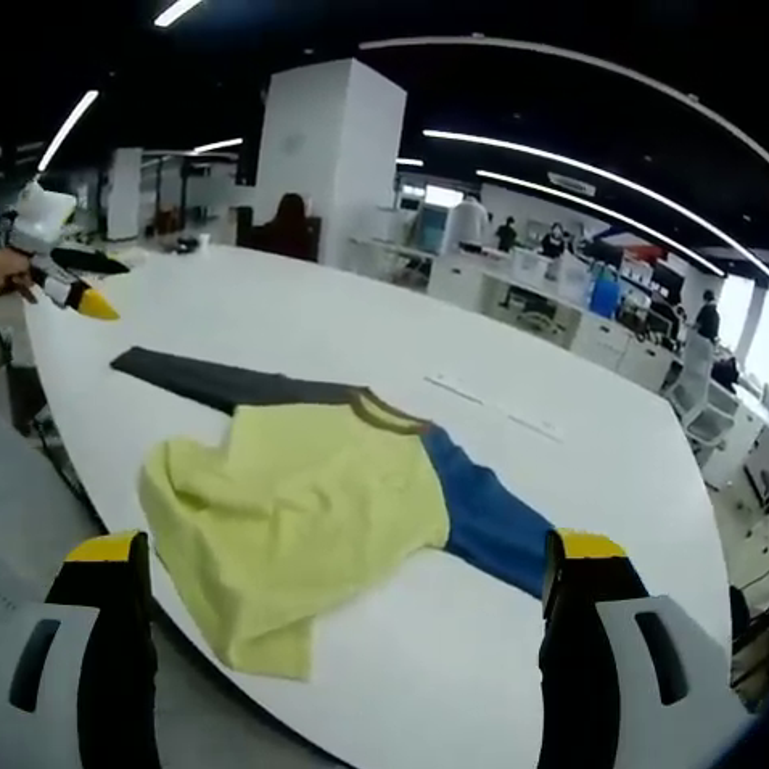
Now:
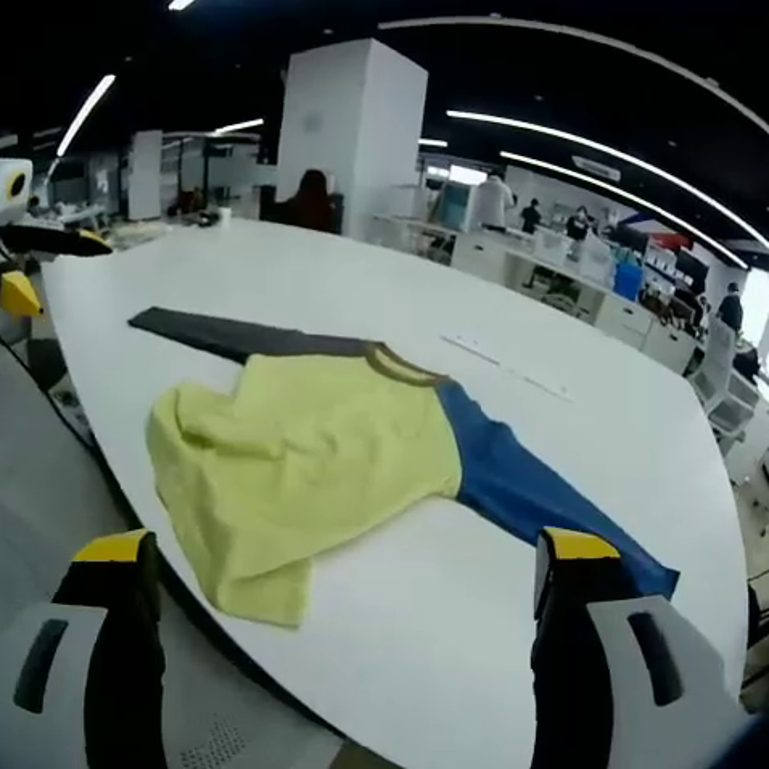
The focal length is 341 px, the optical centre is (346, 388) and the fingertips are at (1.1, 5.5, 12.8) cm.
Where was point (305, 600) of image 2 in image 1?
[311, 656]
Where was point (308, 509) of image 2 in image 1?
[305, 568]
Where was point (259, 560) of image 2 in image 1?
[264, 621]
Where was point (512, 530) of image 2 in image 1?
[501, 576]
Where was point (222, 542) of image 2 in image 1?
[229, 607]
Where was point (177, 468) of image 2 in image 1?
[176, 532]
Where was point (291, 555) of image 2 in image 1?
[294, 615]
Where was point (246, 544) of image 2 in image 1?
[250, 606]
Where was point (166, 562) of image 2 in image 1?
[172, 621]
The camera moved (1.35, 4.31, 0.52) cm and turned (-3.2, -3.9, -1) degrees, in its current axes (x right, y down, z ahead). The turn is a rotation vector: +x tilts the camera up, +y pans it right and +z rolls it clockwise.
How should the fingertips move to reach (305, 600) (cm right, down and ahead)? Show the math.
In image 1: (311, 656)
Lens distortion: too large to triangulate
Depth by eye ≈ 22.1 cm
Right of the camera ≈ -3.1 cm
Down from the camera ≈ 16.2 cm
Offset = (right, down, depth) - fingertips = (-3.1, 16.2, 22.1) - (1.1, 5.5, 12.8) = (-4.2, 10.7, 9.3) cm
Between the fingers? no
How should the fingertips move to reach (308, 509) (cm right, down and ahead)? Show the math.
In image 1: (305, 568)
Lens distortion: too large to triangulate
Depth by eye ≈ 29.2 cm
Right of the camera ≈ -3.4 cm
Down from the camera ≈ 10.9 cm
Offset = (right, down, depth) - fingertips = (-3.4, 10.9, 29.2) - (1.1, 5.5, 12.8) = (-4.5, 5.4, 16.4) cm
Between the fingers? no
